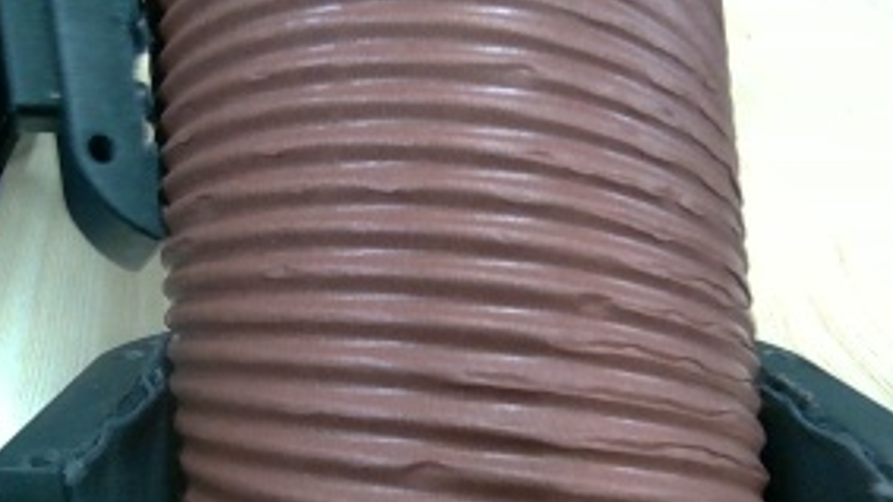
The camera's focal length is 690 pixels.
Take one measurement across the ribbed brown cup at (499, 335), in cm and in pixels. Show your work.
Real span ≈ 6.3 cm
Edges: (170, 349), (750, 326)
Span in the image = √((750 - 170)² + (349 - 326)²) = 580 px
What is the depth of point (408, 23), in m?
0.061
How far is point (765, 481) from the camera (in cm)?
6.9
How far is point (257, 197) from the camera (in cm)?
6.5
